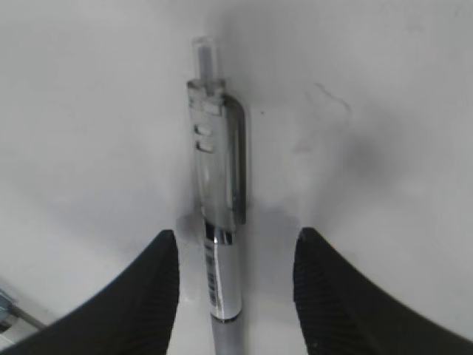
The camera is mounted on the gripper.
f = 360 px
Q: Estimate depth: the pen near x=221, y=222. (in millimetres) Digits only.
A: 114
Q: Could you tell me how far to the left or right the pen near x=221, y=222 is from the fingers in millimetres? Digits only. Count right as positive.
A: -4
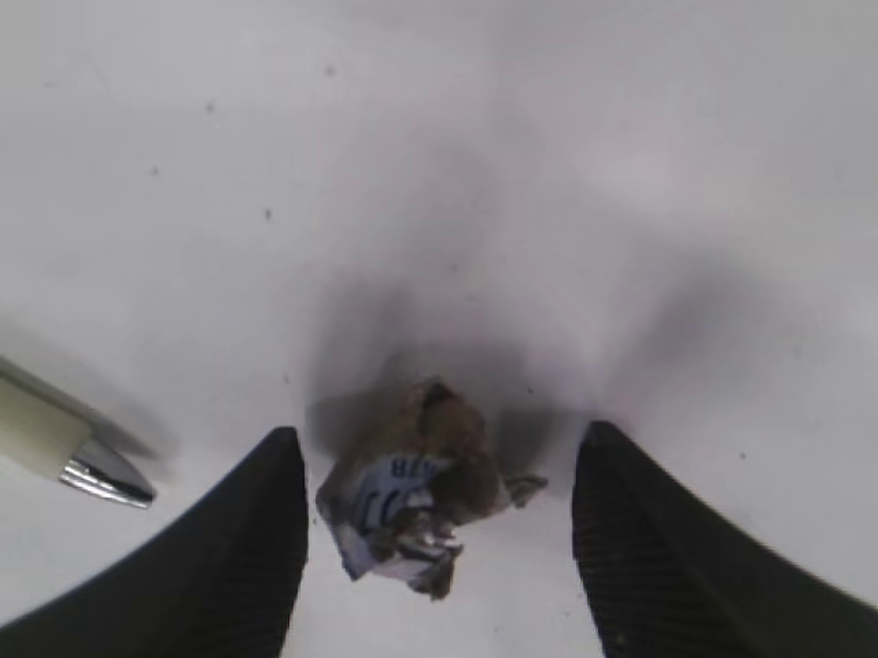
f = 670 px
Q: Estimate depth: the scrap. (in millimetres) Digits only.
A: 102
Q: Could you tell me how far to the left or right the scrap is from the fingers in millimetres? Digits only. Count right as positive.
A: -5
